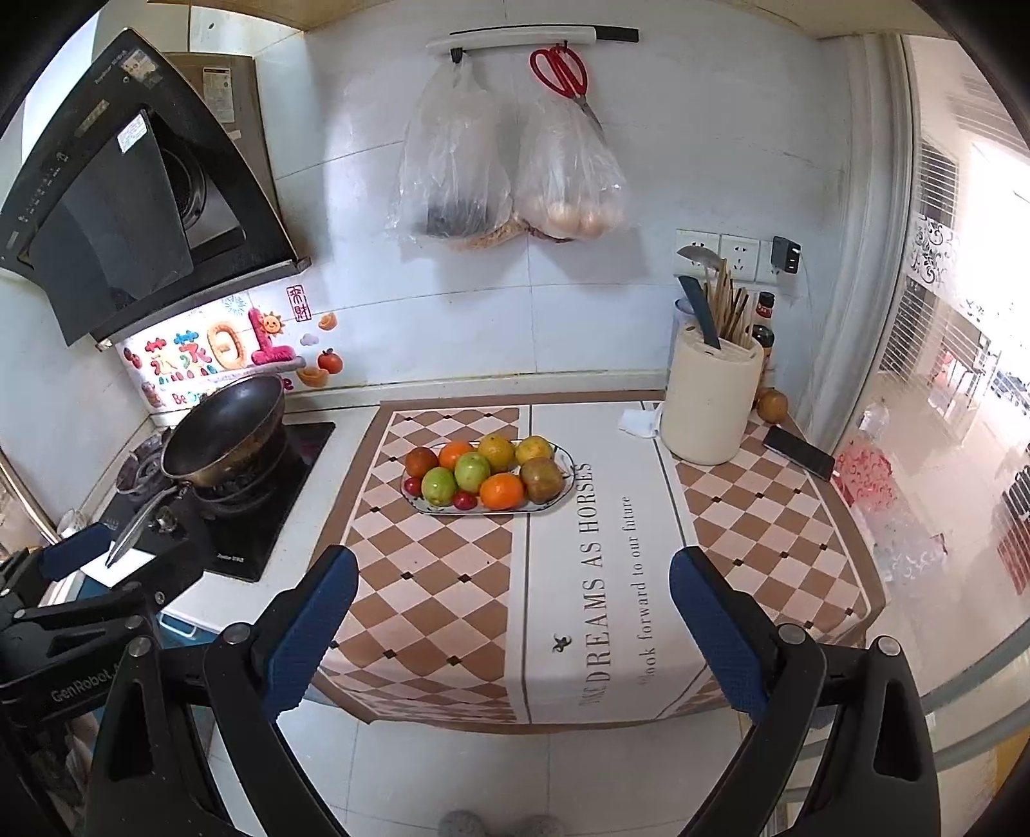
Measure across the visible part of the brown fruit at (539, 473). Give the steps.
Physical span ≈ 6.4 cm
Endpoints: (532, 459), (552, 499)
Apparent span = √((552 - 532)² + (499 - 459)²) = 45 px
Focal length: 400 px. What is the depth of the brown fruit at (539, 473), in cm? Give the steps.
Distance = focal length × physical span / apparent span = 400 × 6.4 / 45 = 56.9 cm
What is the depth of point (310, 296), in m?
0.692
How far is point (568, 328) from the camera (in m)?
0.736
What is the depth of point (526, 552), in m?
0.537
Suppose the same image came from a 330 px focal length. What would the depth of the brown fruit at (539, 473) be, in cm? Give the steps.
Distance = focal length × physical span / apparent span = 330 × 6.4 / 45 = 46.9 cm
